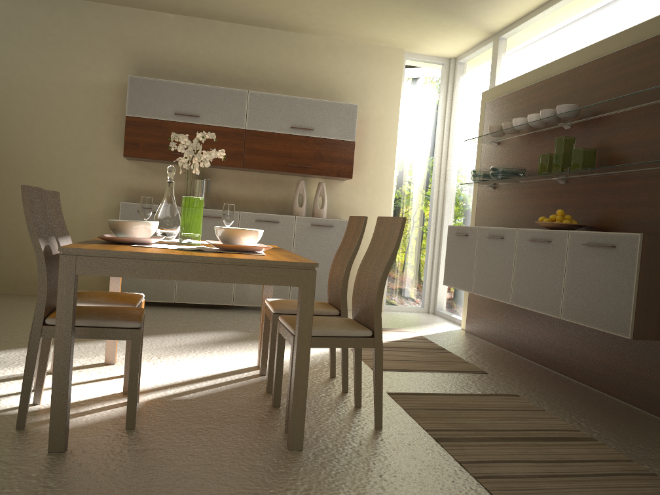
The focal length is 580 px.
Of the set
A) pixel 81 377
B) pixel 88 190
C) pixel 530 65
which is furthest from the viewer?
pixel 88 190

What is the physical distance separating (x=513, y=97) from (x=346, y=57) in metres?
2.08

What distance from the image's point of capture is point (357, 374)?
3061 mm

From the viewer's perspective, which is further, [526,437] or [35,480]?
[526,437]

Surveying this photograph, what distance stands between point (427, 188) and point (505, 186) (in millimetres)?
1730

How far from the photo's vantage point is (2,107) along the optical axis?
5.71 metres

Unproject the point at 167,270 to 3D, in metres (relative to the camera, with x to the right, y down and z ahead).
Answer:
(-0.64, 0.09, 2.28)

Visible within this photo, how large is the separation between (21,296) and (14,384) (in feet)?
10.4

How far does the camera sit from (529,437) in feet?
9.22

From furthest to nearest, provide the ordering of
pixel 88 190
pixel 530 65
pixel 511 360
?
1. pixel 88 190
2. pixel 530 65
3. pixel 511 360

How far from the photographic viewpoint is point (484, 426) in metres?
2.92

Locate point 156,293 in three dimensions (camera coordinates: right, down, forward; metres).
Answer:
(-1.73, 0.46, 5.79)

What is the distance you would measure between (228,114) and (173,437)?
4025 mm

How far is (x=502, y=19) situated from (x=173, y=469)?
16.2 ft

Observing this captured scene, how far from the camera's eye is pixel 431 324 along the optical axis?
239 inches

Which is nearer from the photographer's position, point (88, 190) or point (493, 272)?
point (493, 272)

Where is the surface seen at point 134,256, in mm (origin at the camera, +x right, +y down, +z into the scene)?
(-757, 37, 2249)

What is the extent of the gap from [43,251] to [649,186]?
332cm

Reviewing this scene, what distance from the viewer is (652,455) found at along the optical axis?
8.87 feet

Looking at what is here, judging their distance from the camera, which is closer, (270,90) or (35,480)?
(35,480)

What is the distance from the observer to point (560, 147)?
4060 mm

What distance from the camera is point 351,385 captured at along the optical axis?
11.5 feet

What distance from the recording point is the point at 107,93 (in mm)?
5906
